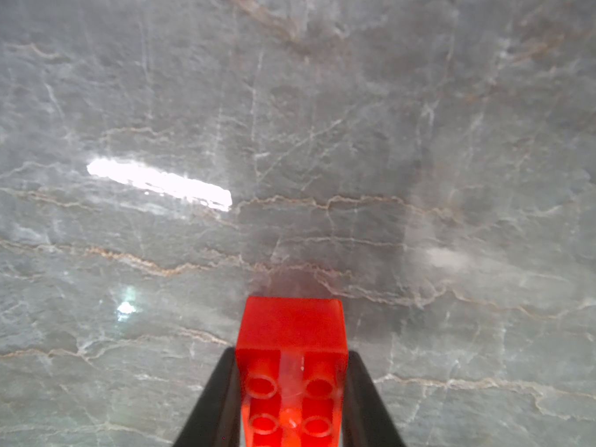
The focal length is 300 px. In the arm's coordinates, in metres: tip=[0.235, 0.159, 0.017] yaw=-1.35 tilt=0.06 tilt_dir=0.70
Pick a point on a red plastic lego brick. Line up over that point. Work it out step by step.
Red plastic lego brick: pixel (292, 353)
Spot straight below the gripper: (291, 368)
Error right in the image ≈ 0.000 m
Error up in the image ≈ 0.014 m
Image right, in the arm's axes = (cos(yaw), sin(yaw)) = (cos(-1.35), sin(-1.35)) = (0.219, -0.976)
Image up, in the arm's axes = (-sin(yaw), cos(yaw)) = (0.976, 0.219)
Move = error right × image right + error up × image up = 0.000 × (0.219, -0.976) + 0.014 × (0.976, 0.219) = (0.014, 0.003) m
Target = tip + move = (0.235, 0.159) + (0.014, 0.003) = (0.249, 0.162) m
Length of the move = √(0.014² + 0.003²) = 0.014 m
Lined up before the move (within 0.02 m)? 0.014 < 0.02, so yes
